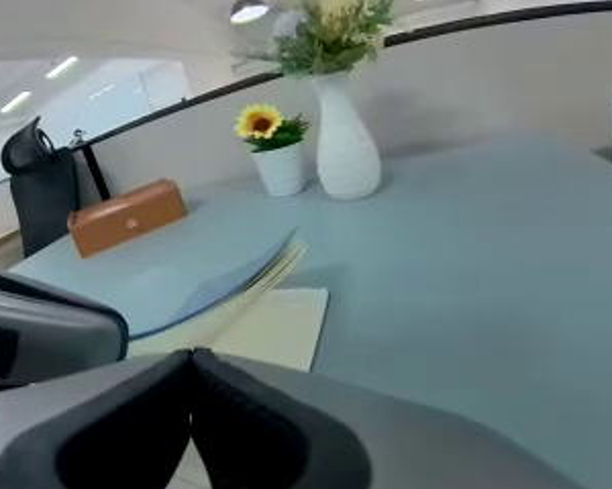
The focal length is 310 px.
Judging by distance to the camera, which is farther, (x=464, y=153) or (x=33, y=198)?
(x=33, y=198)

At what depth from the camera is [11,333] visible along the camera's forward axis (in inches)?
2.76

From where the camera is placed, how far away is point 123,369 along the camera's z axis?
82mm

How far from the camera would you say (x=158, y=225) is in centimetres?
57.9

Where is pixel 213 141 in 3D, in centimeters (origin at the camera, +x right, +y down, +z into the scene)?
(-24.3, -28.1, 78.4)

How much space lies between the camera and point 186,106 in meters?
0.751

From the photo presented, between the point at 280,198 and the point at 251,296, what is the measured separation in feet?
1.037

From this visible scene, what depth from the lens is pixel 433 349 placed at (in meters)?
0.231

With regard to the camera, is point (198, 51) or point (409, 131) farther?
point (198, 51)

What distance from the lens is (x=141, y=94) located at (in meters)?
4.452

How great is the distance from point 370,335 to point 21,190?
128.1 cm

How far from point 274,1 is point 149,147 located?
5549 millimetres

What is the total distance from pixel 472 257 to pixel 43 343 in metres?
0.346

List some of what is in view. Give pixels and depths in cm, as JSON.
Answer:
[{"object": "cream page", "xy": [266, 331], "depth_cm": 26.4}]

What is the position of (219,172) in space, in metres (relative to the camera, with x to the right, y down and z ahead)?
(-0.236, -0.202, 0.825)

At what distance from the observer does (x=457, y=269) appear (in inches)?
12.00

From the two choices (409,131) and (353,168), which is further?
(409,131)

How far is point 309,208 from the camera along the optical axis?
0.521m
